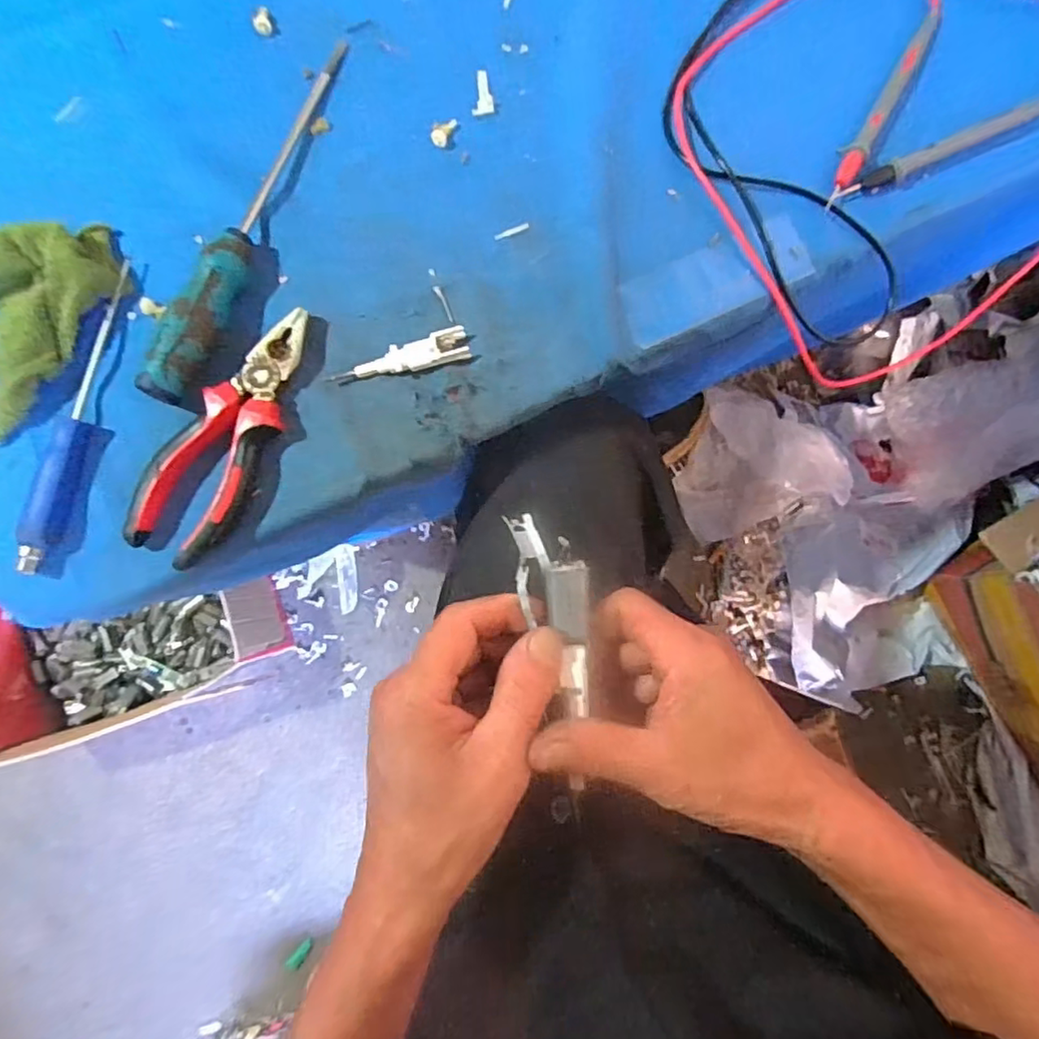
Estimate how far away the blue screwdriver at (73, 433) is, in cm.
36.7
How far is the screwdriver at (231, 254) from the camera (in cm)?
36.7
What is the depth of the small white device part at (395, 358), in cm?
36.2
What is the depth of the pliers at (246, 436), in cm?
35.8
